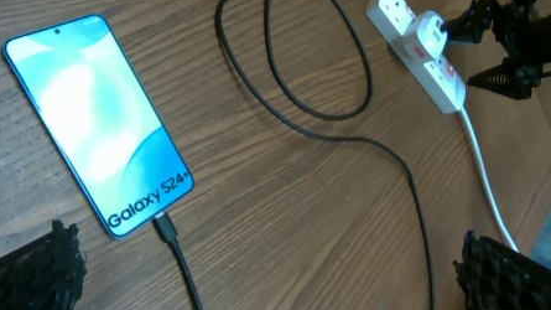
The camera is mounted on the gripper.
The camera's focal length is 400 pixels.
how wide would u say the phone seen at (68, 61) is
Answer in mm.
Just about 73 mm.
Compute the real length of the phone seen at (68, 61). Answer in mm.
Around 156 mm long.
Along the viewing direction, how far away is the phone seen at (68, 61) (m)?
0.289 m, roughly.
